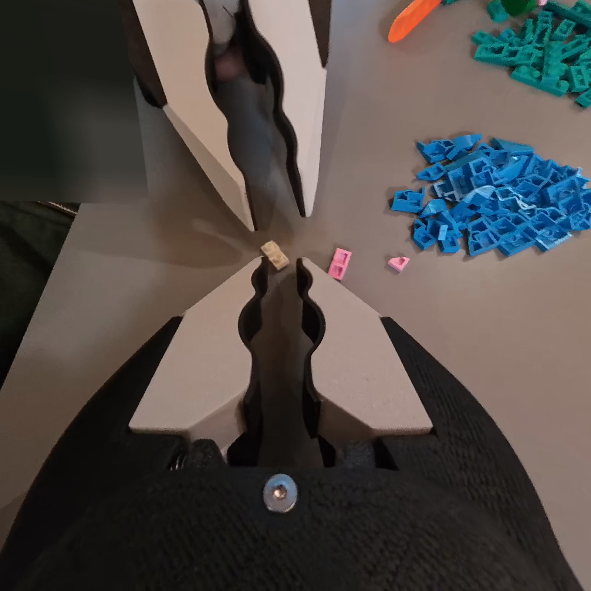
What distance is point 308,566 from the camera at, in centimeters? Approx. 4.4 cm.
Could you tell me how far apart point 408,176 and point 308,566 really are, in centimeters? Approx. 18.1 cm.
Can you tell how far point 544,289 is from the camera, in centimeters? Approx. 15.3 cm.
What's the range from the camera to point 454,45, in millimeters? Approx. 202 mm.
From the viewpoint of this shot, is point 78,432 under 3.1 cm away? No.
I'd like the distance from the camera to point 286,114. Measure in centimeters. Approx. 12.9 cm.
